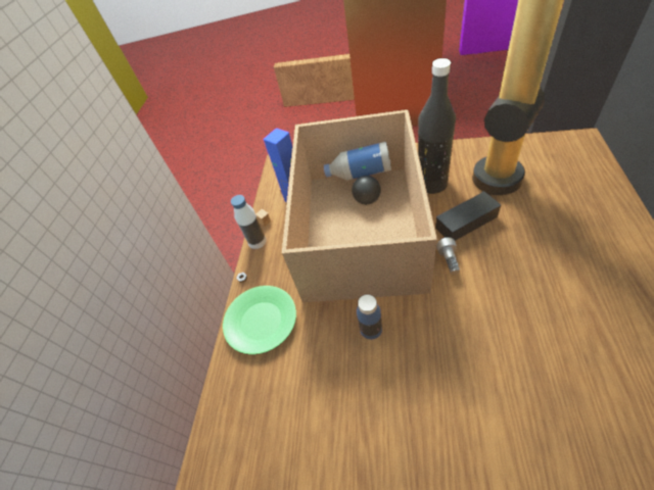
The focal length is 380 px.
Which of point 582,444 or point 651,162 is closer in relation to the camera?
point 582,444

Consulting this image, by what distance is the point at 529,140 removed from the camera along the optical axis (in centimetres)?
97.3

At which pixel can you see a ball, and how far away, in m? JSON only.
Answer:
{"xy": [366, 190], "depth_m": 0.864}

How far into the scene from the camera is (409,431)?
1.956 feet

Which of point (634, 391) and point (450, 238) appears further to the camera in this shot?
point (450, 238)

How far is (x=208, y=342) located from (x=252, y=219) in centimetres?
78.2

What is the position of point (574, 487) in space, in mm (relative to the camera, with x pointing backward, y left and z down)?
(-521, -344, 337)

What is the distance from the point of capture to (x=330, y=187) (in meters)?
0.976

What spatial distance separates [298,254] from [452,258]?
318 millimetres

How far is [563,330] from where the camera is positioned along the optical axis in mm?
657

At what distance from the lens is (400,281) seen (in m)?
0.710

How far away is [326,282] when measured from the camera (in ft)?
2.345

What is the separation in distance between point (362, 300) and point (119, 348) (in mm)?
689

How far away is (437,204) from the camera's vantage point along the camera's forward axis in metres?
0.885

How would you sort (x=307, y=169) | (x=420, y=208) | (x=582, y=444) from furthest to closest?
1. (x=307, y=169)
2. (x=420, y=208)
3. (x=582, y=444)

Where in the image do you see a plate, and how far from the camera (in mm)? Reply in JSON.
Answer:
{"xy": [259, 320], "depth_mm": 761}

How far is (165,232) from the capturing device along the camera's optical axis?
3.831ft

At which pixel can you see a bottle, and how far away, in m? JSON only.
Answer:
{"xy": [369, 317], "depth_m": 0.643}

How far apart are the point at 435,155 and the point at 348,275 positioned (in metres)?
0.343

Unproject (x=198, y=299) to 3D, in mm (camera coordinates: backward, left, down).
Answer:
(-1355, 463, 197)

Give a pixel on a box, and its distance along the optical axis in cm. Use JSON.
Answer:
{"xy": [280, 157], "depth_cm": 83.5}
